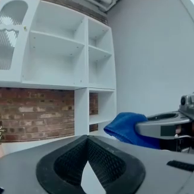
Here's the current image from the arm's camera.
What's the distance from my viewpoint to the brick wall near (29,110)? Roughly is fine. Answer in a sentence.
Seen from the camera, the brick wall near (29,110) lies at a depth of 0.61 m.
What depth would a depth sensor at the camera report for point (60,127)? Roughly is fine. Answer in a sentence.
The z-distance from the camera to point (60,127) is 0.77 m.
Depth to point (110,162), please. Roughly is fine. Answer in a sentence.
The distance from the camera to point (110,162) is 0.07 m.
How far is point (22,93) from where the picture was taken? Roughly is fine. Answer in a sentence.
The camera is separated from point (22,93) by 0.57 m.
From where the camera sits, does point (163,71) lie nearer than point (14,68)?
no
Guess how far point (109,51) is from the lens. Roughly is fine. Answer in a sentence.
The photo places point (109,51) at a depth of 0.78 m.
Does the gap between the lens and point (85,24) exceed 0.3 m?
yes
